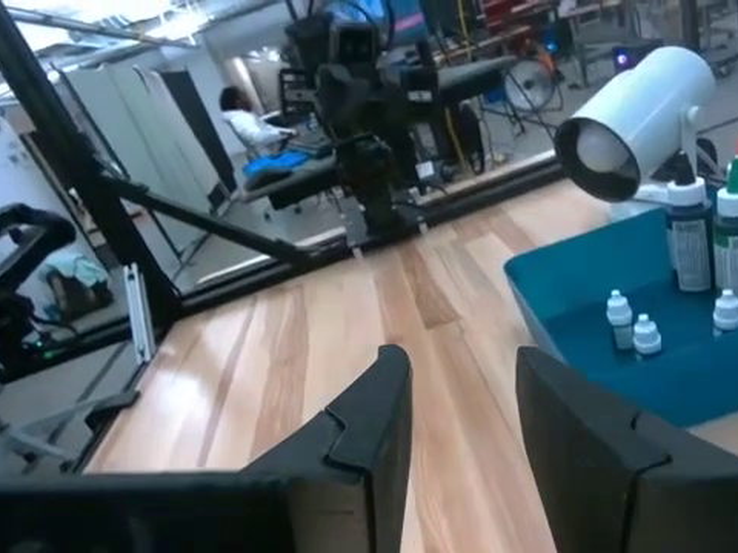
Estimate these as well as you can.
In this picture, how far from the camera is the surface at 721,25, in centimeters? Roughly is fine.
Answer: 411
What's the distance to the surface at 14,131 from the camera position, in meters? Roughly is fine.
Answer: 3.91
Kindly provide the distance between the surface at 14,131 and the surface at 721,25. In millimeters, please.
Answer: 5863
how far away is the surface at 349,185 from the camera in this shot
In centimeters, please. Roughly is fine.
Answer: 75
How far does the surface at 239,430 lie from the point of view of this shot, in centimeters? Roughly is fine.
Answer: 48
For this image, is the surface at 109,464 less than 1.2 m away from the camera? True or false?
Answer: true
